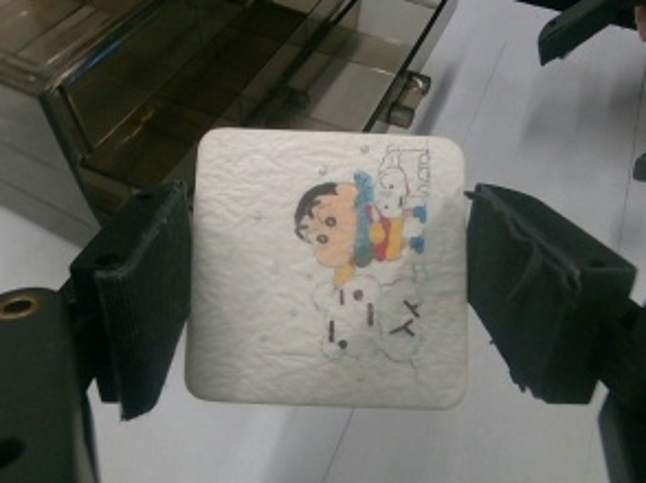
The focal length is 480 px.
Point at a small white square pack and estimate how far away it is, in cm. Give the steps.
Position in the image: (330, 312)
Opposite edges: (193, 264), (464, 273)
Size in pixels = √((464 - 193)² + (273 - 264)²) = 271 px
True size ≈ 5.4 cm
Distance from the camera = focal length × true size / size in pixels = 480 × 5.4 / 271 = 9.6 cm
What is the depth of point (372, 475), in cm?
18.5
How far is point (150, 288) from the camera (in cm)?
7.9
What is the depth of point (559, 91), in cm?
31.4
